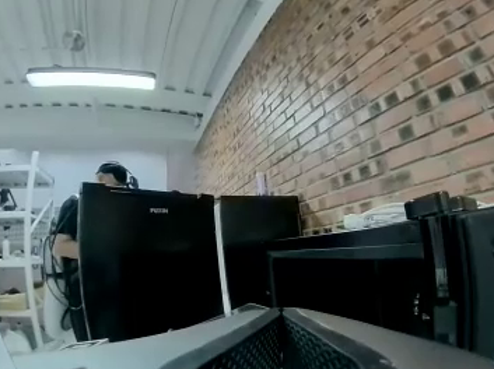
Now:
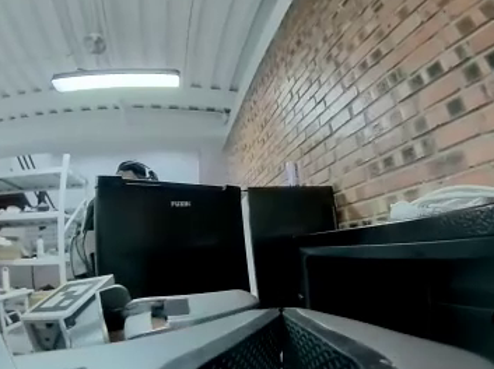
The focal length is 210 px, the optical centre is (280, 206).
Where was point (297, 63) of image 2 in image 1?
[271, 78]
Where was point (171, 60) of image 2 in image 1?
[148, 63]
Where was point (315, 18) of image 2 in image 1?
[291, 38]
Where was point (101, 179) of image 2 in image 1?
[86, 186]
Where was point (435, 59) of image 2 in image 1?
[393, 89]
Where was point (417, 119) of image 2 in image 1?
[373, 141]
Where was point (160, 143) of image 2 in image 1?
[130, 143]
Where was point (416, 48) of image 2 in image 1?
[378, 77]
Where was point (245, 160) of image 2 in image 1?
[216, 165]
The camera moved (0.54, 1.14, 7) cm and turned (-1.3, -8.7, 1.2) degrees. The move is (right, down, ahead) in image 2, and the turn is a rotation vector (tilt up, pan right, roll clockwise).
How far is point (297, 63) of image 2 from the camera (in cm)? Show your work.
Same point in image 1: (271, 78)
Lens distortion: too large to triangulate
Estimated depth: about 103.8 cm
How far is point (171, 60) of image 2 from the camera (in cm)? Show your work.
Same point in image 1: (148, 63)
Lens distortion: too large to triangulate
Estimated depth: about 185.5 cm
